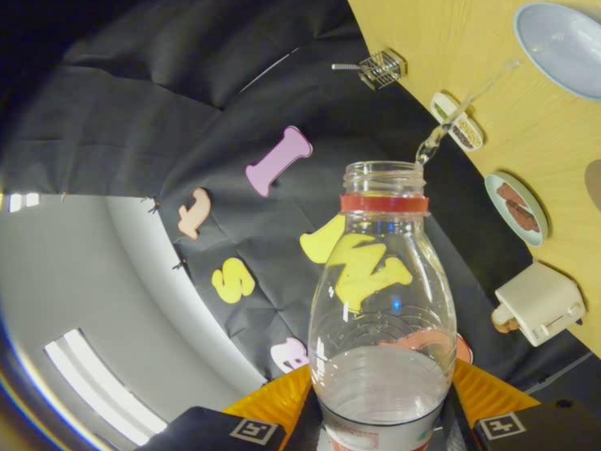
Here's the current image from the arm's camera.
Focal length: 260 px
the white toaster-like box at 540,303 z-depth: 334 millimetres
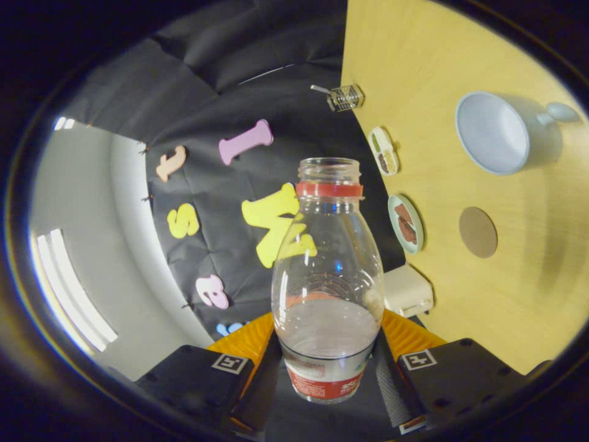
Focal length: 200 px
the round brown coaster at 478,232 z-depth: 215 millimetres
